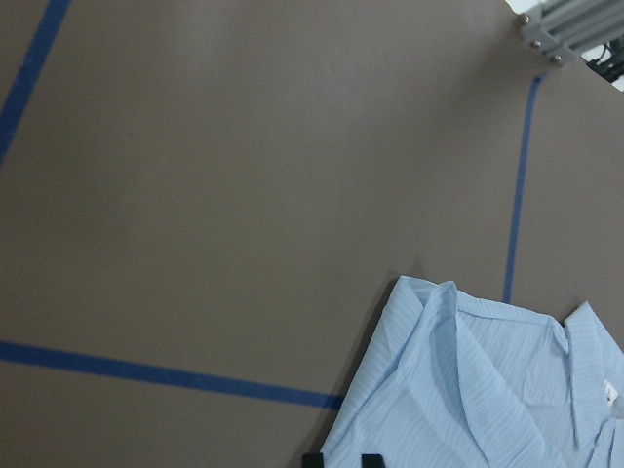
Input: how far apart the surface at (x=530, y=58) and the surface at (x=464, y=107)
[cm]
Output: 11.9 cm
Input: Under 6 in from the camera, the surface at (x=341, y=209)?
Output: no
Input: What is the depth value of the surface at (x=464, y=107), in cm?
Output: 41.0 cm
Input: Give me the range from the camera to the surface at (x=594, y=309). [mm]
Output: 465 mm
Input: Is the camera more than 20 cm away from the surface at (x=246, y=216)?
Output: yes
